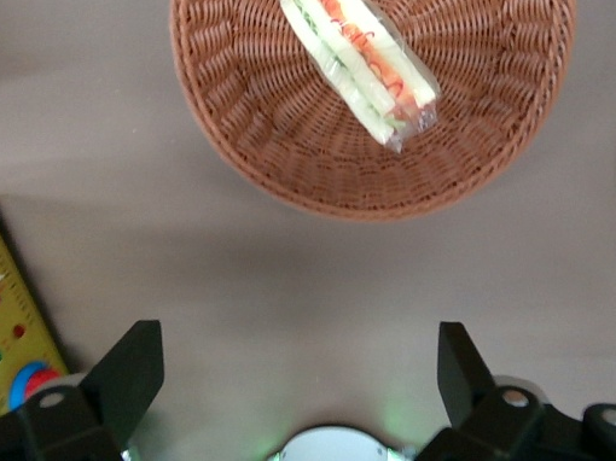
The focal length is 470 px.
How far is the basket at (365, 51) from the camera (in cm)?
34.4
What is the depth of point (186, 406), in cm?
59.8
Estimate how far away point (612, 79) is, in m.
0.398
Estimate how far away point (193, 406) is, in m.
0.597
